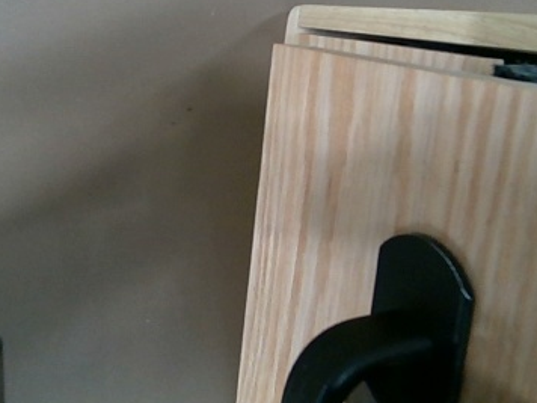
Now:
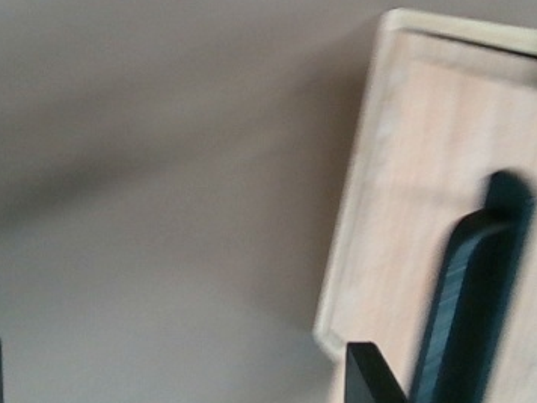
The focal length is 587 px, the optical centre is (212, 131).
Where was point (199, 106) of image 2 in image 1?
[12, 166]
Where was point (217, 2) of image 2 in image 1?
[20, 21]
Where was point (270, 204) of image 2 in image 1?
[143, 292]
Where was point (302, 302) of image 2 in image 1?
out of view
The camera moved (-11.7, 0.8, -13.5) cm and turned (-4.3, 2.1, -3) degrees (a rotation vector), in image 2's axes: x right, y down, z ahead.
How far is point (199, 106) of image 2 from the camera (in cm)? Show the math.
Match in image 1: (12, 166)
Lens distortion: small
With the camera's turn undone = (12, 166) rotated by (4.3, -2.1, 3) degrees = (-13, 111)
Disparity in x = -13 - 199 = -212 px
Pixels from centre = -13 - 212 = -225 px
Depth = (focal length * move right - pixels from centre * move ahead) / disparity = (587 * (-11.7) - (-225) * (-13.5)) / (-212) = (-6867.9 - 3037.5) / (-212) = -9905.4 / (-212) = 46.7 cm
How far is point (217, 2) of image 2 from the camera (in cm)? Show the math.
Match in image 1: (20, 21)
Lens distortion: small
With the camera's turn undone = (20, 21) rotated by (4.3, -2.1, 3) degrees = (0, -38)
Disparity in x = 0 - 217 = -217 px
Pixels from centre = 0 - 212 = -212 px
Depth = (focal length * move right - pixels from centre * move ahead) / disparity = (587 * (-11.7) - (-212) * (-13.5)) / (-217) = (-6867.9 - 2862) / (-217) = -9729.9 / (-217) = 44.8 cm
